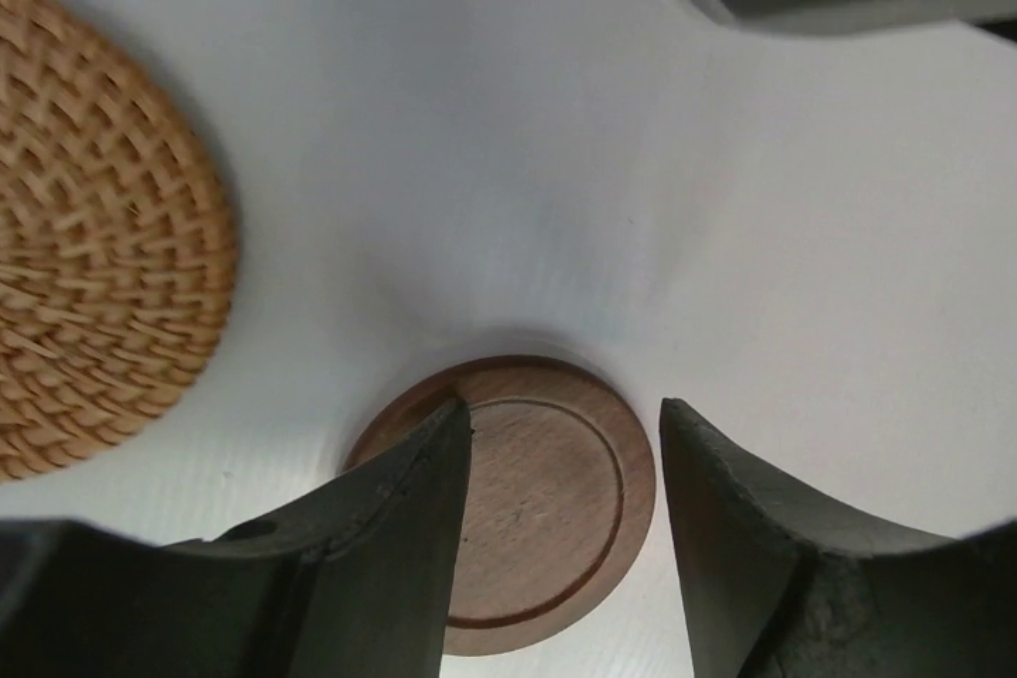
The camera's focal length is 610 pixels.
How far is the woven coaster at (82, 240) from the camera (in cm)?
12.1
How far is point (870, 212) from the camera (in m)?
0.187
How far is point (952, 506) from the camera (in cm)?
24.1
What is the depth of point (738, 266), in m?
0.176
